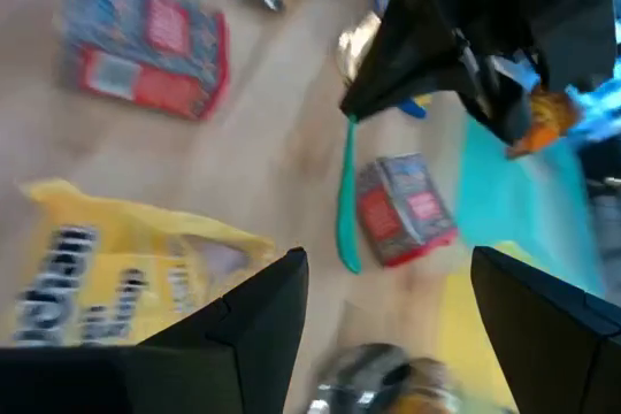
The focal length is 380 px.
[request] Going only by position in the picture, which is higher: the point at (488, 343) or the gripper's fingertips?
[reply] The gripper's fingertips.
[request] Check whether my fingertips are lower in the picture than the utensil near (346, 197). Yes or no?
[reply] Yes.
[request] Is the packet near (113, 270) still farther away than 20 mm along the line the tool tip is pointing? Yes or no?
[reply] Yes.
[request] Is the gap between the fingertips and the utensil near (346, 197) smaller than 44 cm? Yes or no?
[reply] Yes.
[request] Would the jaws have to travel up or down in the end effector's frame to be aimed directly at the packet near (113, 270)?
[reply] Down.
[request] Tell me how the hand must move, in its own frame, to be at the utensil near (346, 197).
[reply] 24 mm to the left, then 48 mm down, then 197 mm forward.
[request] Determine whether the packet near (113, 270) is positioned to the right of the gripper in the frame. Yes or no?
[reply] No.
